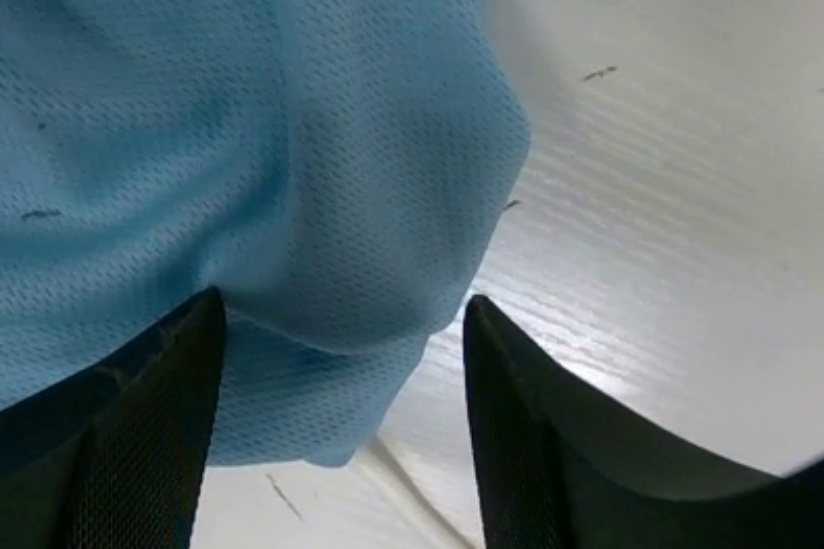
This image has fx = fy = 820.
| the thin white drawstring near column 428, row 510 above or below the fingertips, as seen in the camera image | Below. |
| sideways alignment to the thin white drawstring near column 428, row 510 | 2.1 cm right. |
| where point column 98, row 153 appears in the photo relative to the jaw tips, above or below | Above. |
